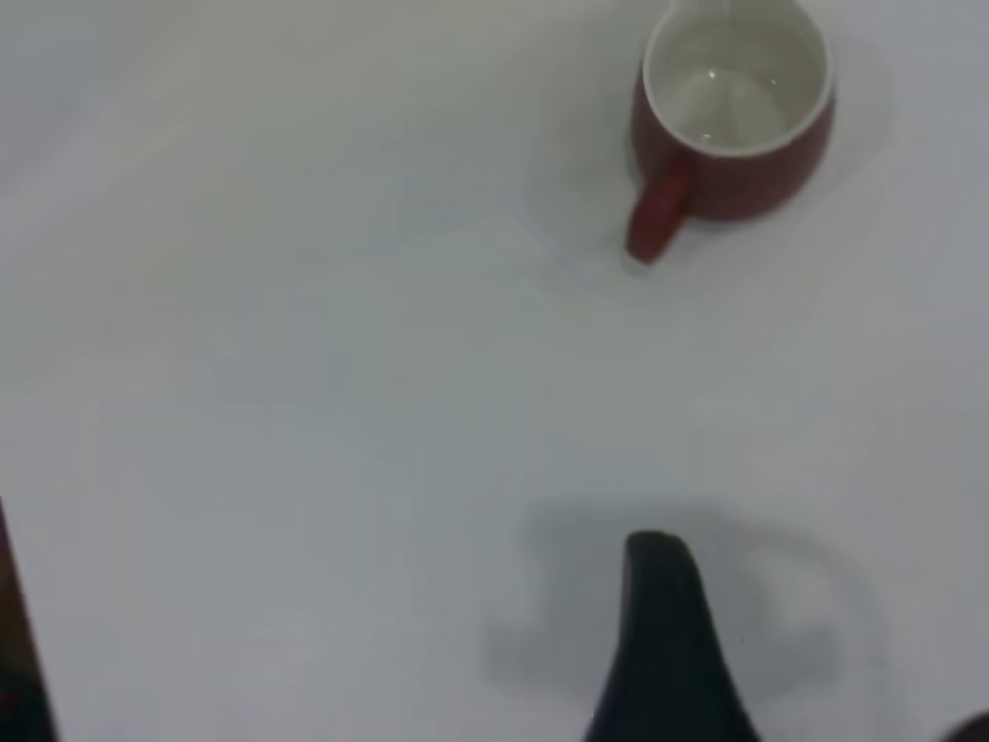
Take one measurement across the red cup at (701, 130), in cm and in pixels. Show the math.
Actual size ≈ 8.6 cm
Endpoints: (632, 128), (828, 135)
Apparent size = √((828 − 632)² + (135 − 128)²) = 196 px
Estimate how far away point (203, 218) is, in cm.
54.0
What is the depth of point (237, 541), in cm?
51.0
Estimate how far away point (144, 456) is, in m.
0.527
